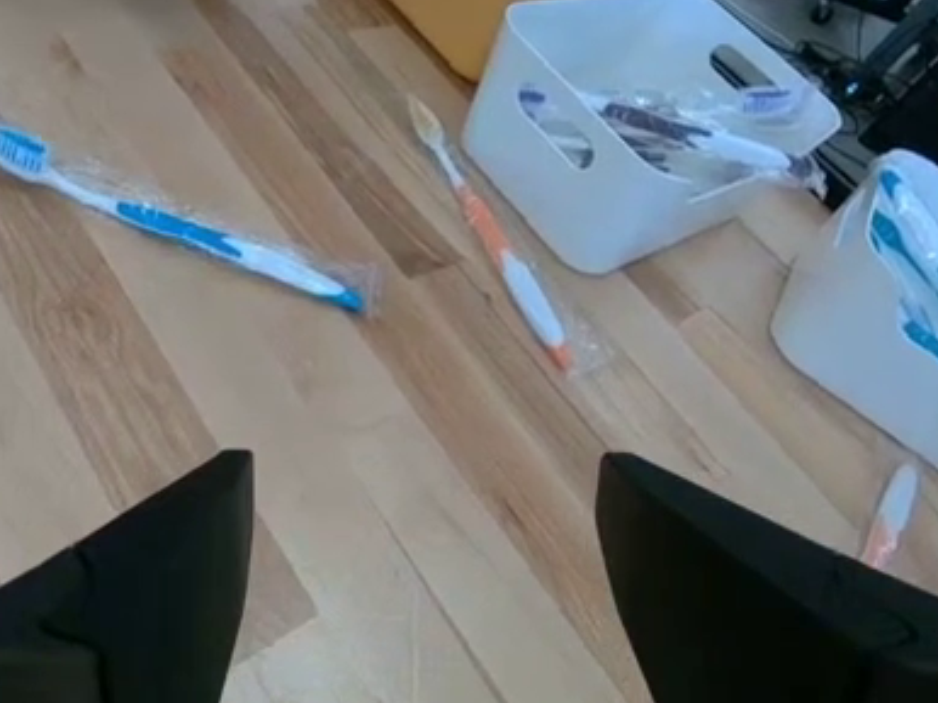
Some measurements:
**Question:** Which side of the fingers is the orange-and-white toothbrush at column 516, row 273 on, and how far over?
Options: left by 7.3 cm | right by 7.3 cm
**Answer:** right by 7.3 cm

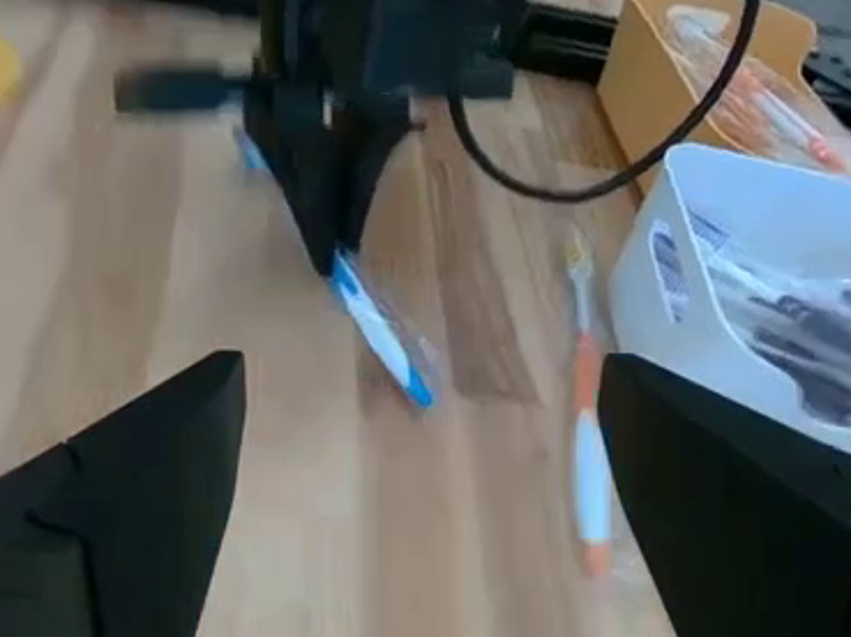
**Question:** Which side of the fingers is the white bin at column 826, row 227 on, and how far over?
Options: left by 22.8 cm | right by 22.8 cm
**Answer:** right by 22.8 cm

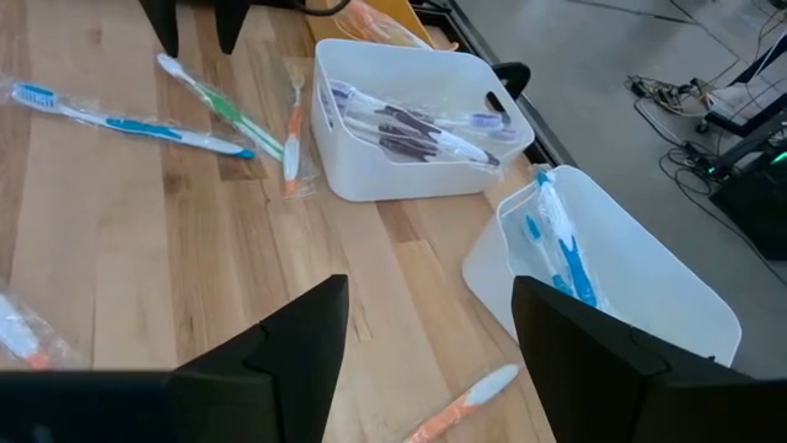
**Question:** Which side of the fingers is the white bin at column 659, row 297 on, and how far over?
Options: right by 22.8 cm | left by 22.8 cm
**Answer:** right by 22.8 cm

